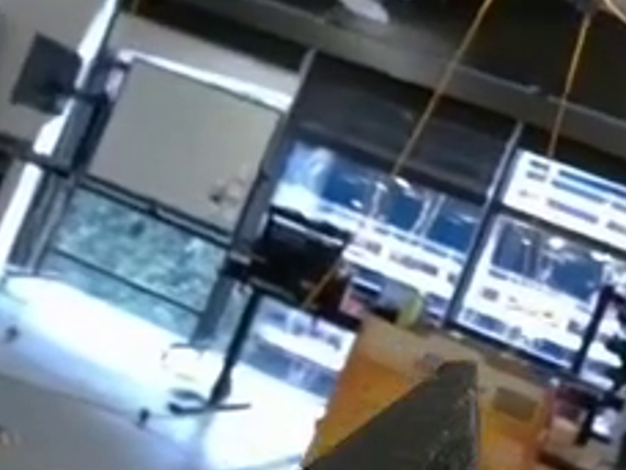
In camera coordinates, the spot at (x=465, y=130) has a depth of 495 cm.
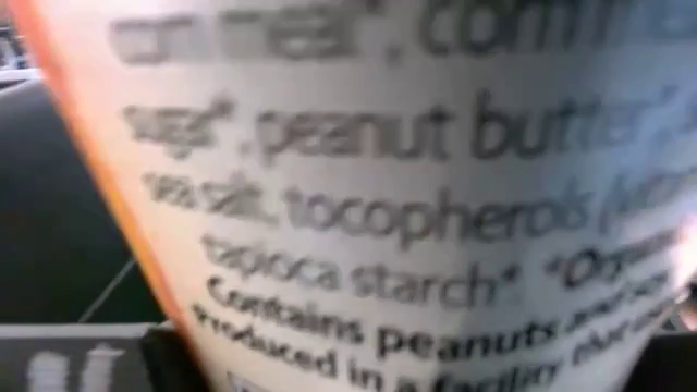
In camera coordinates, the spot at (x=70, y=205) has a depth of 18 cm.
